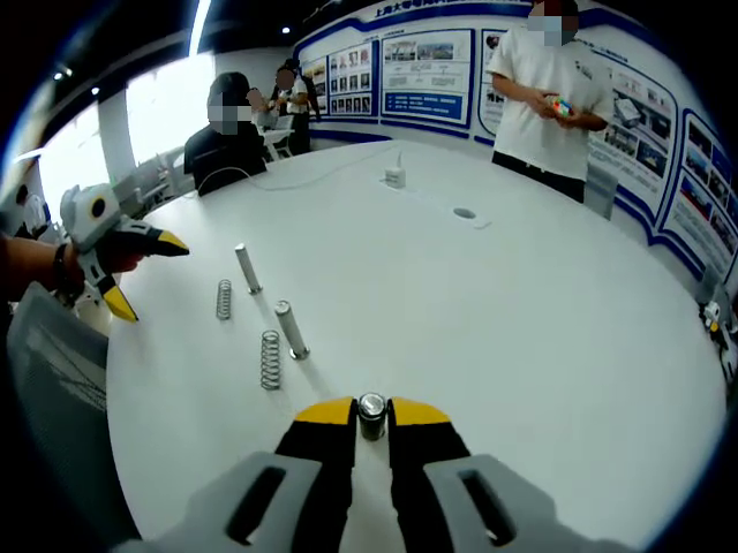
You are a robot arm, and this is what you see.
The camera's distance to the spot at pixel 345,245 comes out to 31.7 cm.
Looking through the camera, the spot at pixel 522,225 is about 38.9 cm away.
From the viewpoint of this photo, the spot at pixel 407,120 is 220.9 cm away.
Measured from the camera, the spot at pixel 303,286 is 25.7 cm away.
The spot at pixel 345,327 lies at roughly 21.7 cm from the camera.
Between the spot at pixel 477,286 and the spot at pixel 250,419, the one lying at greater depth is the spot at pixel 477,286.
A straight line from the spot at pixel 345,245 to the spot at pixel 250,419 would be 23.6 cm long.
